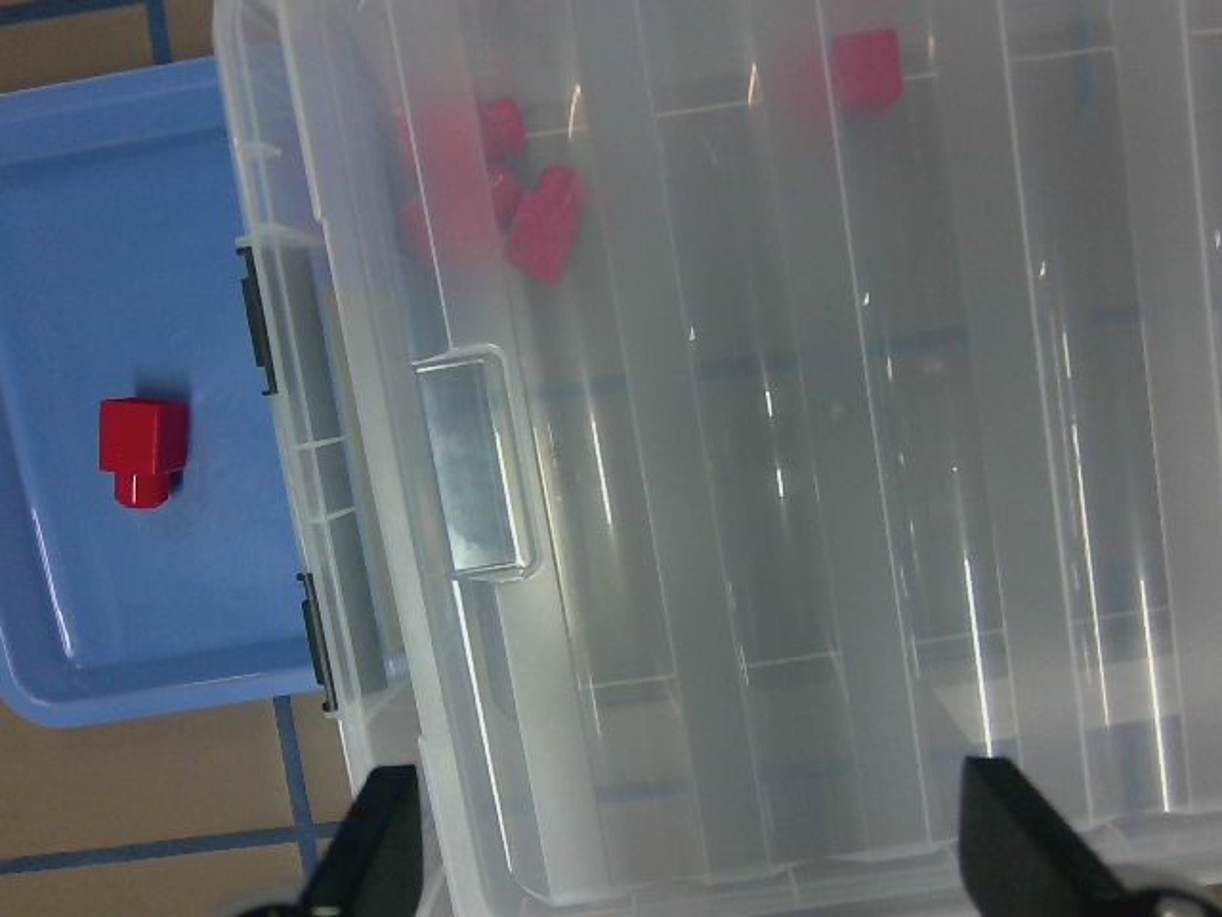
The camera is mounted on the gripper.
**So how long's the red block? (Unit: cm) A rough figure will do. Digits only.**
6

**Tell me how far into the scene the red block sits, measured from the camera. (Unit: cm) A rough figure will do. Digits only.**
46

